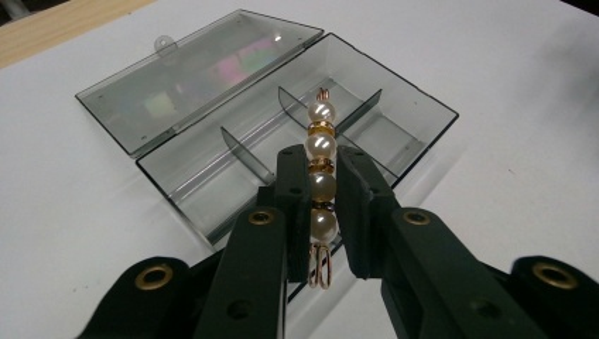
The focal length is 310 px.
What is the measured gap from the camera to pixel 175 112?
0.845 feet

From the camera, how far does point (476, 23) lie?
1.128 ft

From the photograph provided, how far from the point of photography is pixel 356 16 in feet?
1.101

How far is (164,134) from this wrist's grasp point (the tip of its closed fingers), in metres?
0.130

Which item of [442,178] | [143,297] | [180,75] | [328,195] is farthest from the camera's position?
[180,75]

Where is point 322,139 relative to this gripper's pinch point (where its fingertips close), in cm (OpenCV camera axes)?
(-0.1, -1.3, 0.4)

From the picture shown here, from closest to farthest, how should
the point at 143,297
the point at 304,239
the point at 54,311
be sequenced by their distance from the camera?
the point at 143,297
the point at 304,239
the point at 54,311

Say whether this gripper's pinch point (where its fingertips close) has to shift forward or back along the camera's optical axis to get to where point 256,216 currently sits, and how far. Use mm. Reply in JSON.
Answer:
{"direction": "back", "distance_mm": 35}

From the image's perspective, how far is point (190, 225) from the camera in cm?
21.2

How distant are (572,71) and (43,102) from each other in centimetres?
50.4

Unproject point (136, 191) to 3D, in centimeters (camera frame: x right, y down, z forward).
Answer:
(-11.9, 1.6, 22.3)

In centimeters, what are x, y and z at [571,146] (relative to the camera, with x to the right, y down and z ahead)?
(23.6, -2.1, 26.4)

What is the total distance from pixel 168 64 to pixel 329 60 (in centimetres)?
14.9

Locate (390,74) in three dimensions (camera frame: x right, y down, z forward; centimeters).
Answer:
(6.9, -7.2, 23.1)

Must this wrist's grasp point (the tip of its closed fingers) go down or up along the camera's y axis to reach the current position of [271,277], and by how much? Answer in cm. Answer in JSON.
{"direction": "down", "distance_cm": 1.8}

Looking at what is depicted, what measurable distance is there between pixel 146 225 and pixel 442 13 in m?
0.373

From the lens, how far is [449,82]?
0.961 ft

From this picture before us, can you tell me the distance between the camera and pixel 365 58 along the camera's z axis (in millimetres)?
240

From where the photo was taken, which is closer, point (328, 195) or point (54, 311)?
point (328, 195)

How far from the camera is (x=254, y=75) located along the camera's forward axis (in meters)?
0.226

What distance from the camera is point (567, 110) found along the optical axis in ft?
0.933

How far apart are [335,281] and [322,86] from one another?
0.552 ft

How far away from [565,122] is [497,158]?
89 millimetres

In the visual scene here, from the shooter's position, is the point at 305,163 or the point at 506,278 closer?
the point at 506,278

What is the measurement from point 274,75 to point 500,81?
22.7 centimetres

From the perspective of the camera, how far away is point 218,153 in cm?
23.7

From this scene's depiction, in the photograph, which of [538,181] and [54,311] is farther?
[538,181]
